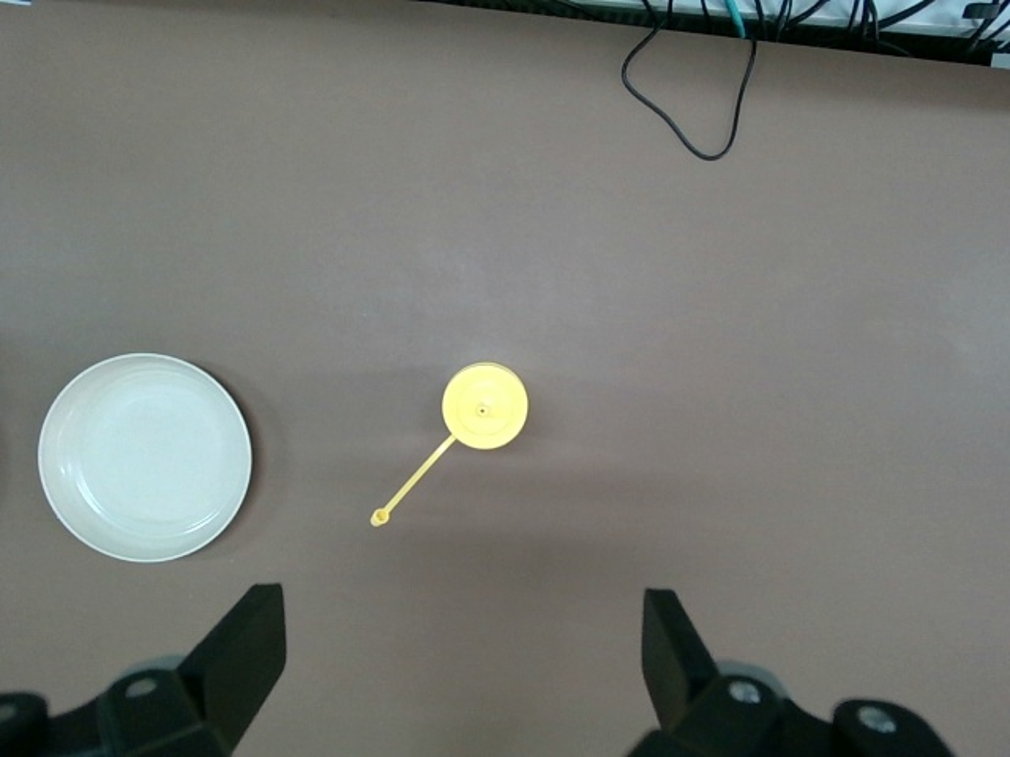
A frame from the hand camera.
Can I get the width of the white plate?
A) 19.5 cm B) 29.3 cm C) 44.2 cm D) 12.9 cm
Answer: A) 19.5 cm
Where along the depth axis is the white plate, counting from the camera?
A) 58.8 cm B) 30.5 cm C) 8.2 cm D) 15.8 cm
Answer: A) 58.8 cm
